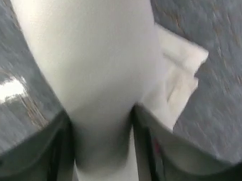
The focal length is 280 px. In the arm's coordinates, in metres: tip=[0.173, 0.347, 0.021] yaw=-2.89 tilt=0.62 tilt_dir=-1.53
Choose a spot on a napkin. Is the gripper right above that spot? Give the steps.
Napkin: at (81, 25)
Going straight down, the gripper lands at: (104, 107)
Error right in the image: about -0.012 m
Error up in the image: about 0.046 m
Image right, in the arm's axes = (cos(yaw), sin(yaw)) = (cos(-2.89), sin(-2.89)) = (-0.969, -0.249)
Image up, in the arm's axes = (-sin(yaw), cos(yaw)) = (0.249, -0.969)
Move = error right * image right + error up * image up = -0.012 * (-0.969, -0.249) + 0.046 * (0.249, -0.969) = (0.023, -0.042) m
Target = tip + move = (0.173, 0.347) + (0.023, -0.042) = (0.196, 0.305) m
Length of the move = sqrt(0.023^2 + (-0.042)^2) = 0.048 m
Lined up (within 0.02 m)? 0.048 >= 0.02, so no
